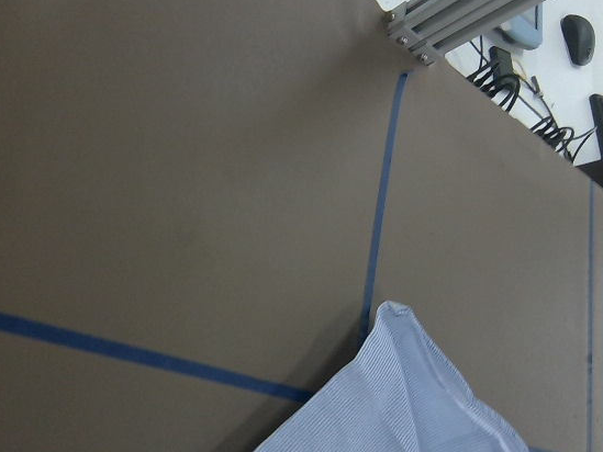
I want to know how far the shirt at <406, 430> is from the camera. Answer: about 36.4 cm
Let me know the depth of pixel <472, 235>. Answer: about 45.0 cm
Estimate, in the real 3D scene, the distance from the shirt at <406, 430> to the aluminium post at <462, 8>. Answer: about 31.9 cm
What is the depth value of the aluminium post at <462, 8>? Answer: about 39.8 cm
